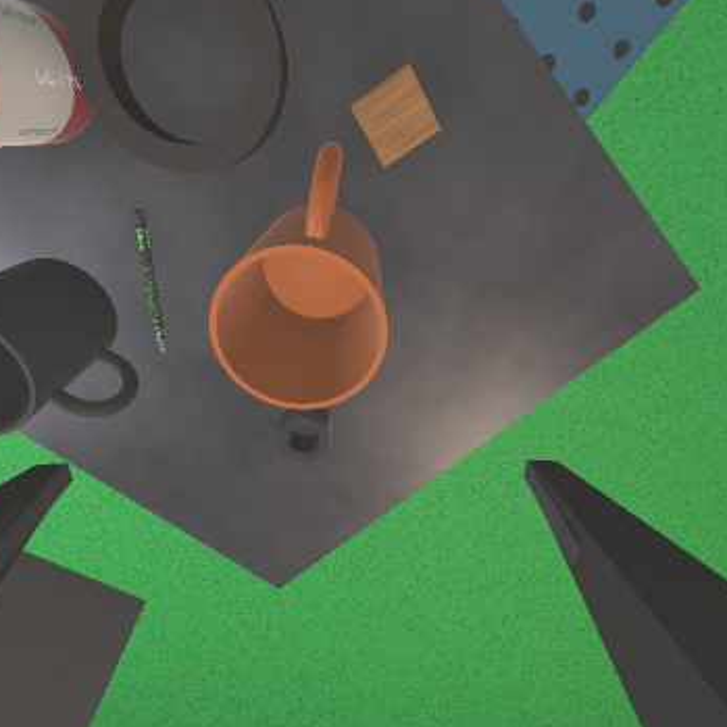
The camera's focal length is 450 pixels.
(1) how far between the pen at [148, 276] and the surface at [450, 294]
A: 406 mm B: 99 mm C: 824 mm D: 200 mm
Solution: D: 200 mm
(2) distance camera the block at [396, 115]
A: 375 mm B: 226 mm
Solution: B: 226 mm
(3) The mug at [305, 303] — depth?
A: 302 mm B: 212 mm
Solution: A: 302 mm
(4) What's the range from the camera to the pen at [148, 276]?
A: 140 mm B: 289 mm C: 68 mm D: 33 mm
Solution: B: 289 mm
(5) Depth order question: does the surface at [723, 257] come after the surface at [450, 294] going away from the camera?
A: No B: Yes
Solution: B: Yes
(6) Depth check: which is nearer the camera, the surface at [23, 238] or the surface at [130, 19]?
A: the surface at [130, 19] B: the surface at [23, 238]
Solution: A: the surface at [130, 19]
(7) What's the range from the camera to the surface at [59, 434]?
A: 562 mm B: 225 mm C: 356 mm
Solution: C: 356 mm
